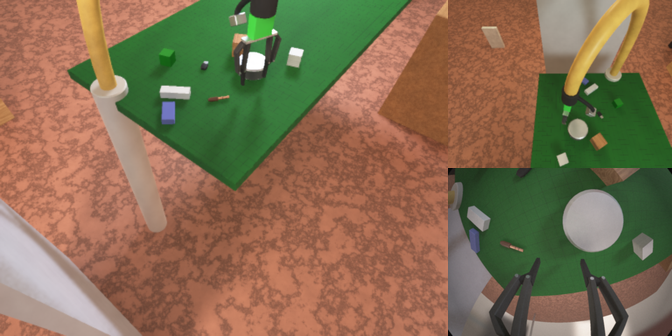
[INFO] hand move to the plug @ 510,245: 97 millimeters left, then 15 millimeters up, then 24 millimeters forward.
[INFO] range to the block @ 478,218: 102 millimeters.
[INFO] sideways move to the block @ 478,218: 162 millimeters left.
